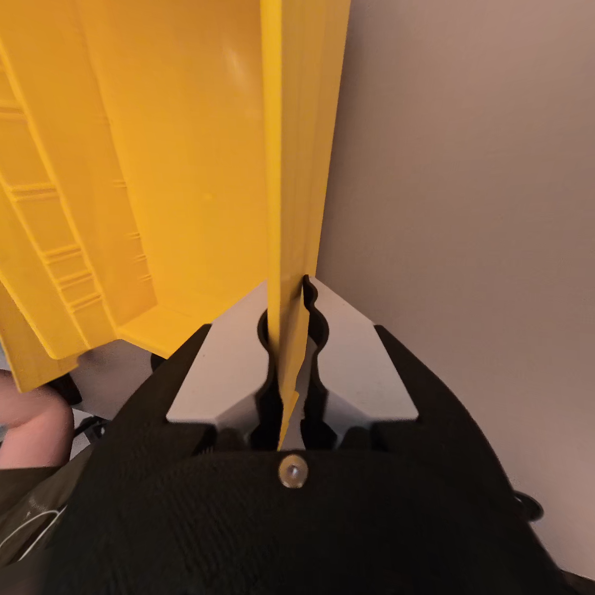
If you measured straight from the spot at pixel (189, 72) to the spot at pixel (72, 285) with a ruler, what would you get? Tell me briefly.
Somewhere around 0.177 m.
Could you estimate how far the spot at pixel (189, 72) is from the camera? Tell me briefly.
Roughly 0.154 m.
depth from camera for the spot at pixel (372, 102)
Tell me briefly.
Close to 0.147 m.
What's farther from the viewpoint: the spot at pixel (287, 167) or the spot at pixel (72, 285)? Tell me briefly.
the spot at pixel (72, 285)
